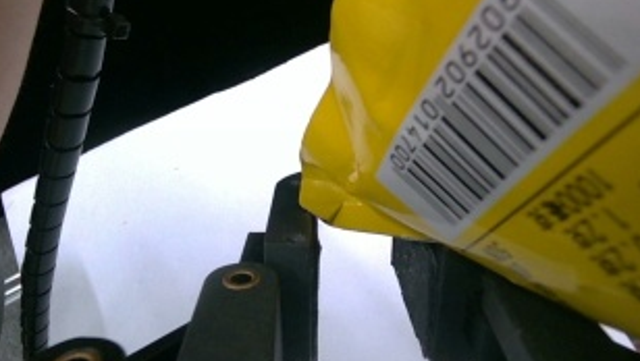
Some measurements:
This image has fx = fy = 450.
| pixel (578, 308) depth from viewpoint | 0.06 meters |
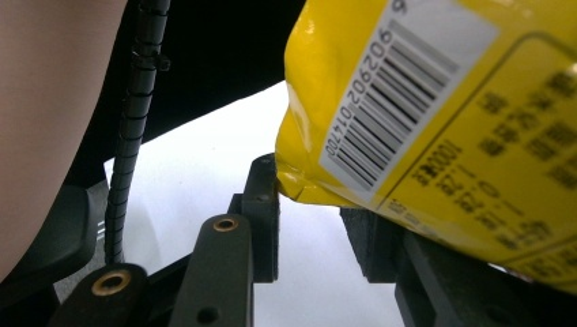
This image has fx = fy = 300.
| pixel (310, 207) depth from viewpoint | 0.26 meters |
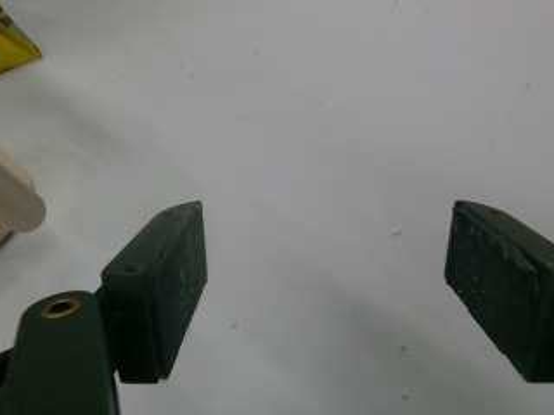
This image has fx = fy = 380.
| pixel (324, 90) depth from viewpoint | 0.22 meters |
